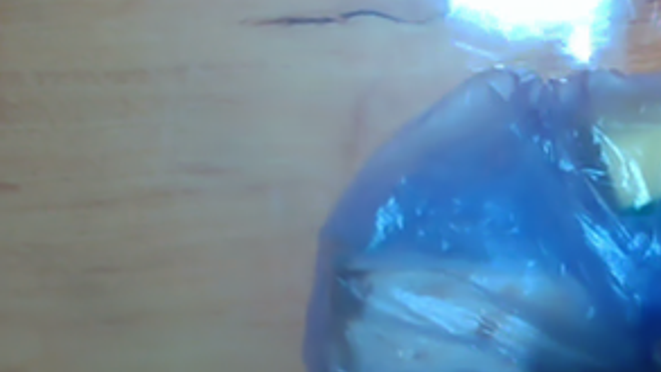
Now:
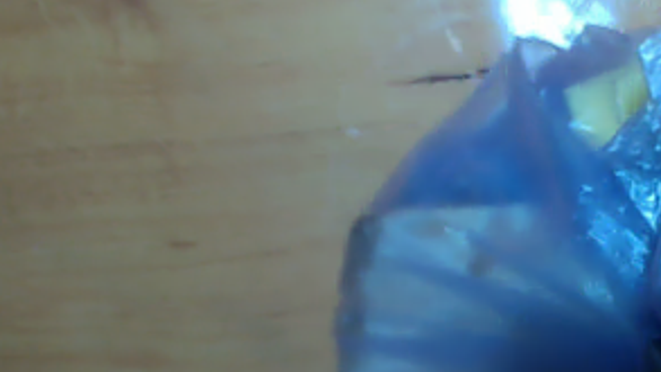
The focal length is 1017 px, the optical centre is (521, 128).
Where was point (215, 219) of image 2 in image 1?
[41, 161]
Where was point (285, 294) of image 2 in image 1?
[114, 247]
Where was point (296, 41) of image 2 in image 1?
out of view
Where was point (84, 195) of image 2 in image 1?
out of view
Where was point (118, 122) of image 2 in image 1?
out of view
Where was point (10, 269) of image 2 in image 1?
out of view
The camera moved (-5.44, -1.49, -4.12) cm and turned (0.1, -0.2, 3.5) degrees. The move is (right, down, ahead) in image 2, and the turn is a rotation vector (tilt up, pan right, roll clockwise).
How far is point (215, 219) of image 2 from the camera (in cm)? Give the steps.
In image 1: (41, 161)
Lens distortion: small
Corrected for the turn = (41, 161) rotated by (-0.1, 0.2, -3.5) degrees = (48, 192)
Disparity in x = 48 - 215 = -167 px
Pixels from centre = 48 - 521 = -473 px
Depth = (focal length * move right - pixels from centre * move ahead) / disparity = (1017 * (-5.44) - (-473) * (-4.12)) / (-167) = (-5532.48 - 1948.76) / (-167) = -7481.24 / (-167) = 44.8 cm
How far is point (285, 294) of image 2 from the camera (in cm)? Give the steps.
In image 1: (114, 247)
Lens distortion: small
Corrected for the turn = (114, 247) rotated by (-0.1, 0.2, -3.5) degrees = (126, 273)
Disparity in x = 126 - 285 = -159 px
Pixels from centre = 126 - 521 = -395 px
Depth = (focal length * move right - pixels from centre * move ahead) / disparity = (1017 * (-5.44) - (-395) * (-4.12)) / (-159) = (-5532.48 - 1627.4) / (-159) = -7159.88 / (-159) = 45.0 cm
